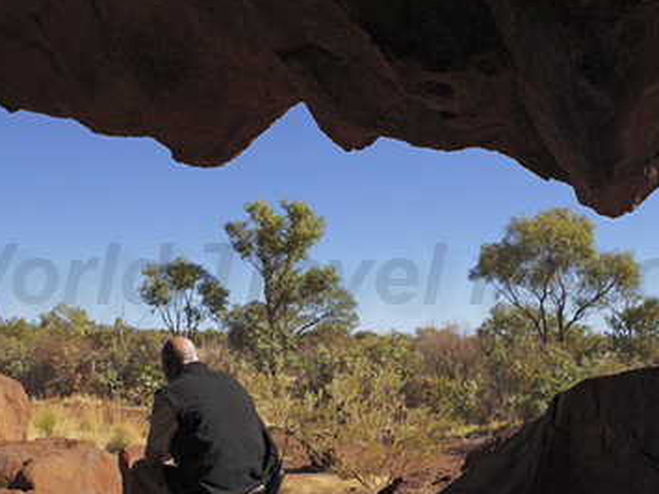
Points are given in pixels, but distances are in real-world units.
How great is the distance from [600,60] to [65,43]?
131 inches

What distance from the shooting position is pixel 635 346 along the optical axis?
68.0 ft

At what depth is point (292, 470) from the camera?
9.88m

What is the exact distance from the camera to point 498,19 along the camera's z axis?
290 cm

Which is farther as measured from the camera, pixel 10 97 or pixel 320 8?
pixel 10 97

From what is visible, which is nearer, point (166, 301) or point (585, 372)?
point (585, 372)

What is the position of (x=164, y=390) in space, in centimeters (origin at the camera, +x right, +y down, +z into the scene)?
(-96, 85, 350)

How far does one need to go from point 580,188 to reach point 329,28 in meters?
1.66

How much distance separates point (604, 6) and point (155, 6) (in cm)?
254

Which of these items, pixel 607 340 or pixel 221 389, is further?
pixel 607 340

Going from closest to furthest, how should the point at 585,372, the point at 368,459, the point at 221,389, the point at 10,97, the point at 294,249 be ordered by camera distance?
the point at 221,389 → the point at 10,97 → the point at 368,459 → the point at 585,372 → the point at 294,249

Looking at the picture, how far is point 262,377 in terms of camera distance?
400 inches

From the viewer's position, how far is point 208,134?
4.63 meters

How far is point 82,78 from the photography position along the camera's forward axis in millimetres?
4327

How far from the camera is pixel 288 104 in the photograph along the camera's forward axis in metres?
4.64

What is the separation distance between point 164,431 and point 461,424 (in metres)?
12.0

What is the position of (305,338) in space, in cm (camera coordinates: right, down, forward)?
(-98, 390, 2476)

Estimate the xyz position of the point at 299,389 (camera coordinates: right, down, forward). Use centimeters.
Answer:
(-68, 335, 1377)

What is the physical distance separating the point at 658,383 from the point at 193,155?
3.71 m

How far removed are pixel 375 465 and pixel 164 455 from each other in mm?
5289

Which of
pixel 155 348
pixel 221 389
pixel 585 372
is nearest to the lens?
pixel 221 389

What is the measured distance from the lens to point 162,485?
12.2ft

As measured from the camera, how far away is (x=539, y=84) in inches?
111
